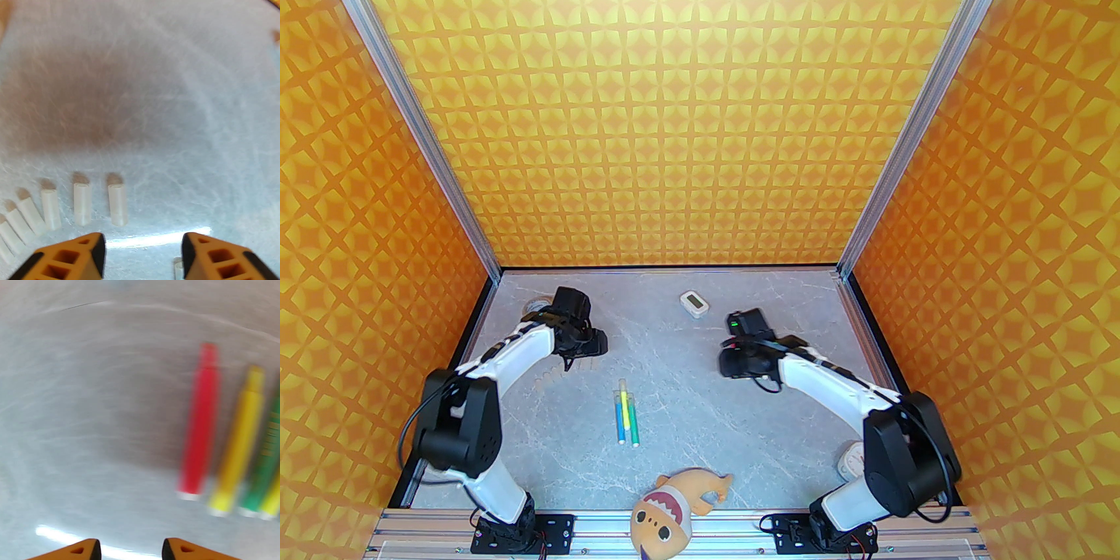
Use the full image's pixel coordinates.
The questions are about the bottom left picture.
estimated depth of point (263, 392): 16.4 cm
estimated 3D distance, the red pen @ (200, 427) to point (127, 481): 6.9 cm
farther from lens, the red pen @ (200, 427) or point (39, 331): point (39, 331)
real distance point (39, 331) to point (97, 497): 17.1 cm
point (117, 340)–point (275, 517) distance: 20.9 cm
